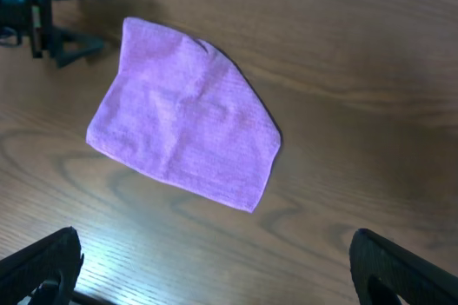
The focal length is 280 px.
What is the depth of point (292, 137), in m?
0.432
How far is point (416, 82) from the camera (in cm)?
44.5
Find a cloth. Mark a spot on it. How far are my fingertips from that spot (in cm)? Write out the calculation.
Where the fingertips would meet: pixel (210, 250), depth ≈ 9.5 cm
Cloth: pixel (182, 125), depth ≈ 43.5 cm
Ahead = object depth - fingertip depth = 43.5 - 9.5 = 34.0 cm
Right of the fingertips ≈ -4.4 cm
Down from the fingertips ≈ -6.8 cm
Straight-line distance = √(ahead² + right² + down²) = √(34.0² + (-4.4)² + (-6.8)²) = 35.0 cm
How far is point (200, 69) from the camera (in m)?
0.443
